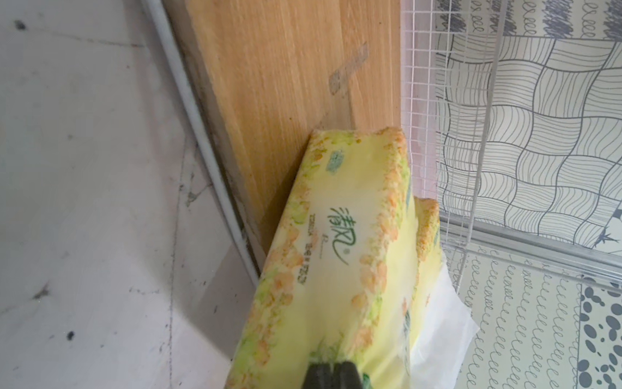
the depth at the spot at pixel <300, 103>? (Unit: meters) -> 0.166 meters
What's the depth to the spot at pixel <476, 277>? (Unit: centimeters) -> 68.2 centimeters
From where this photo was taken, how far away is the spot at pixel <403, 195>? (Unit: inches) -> 5.5 inches
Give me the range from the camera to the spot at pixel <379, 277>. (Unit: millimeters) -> 119 millimeters
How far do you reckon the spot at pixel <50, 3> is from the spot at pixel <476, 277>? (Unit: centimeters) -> 72.7 centimeters
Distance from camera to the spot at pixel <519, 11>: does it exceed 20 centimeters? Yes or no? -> Yes
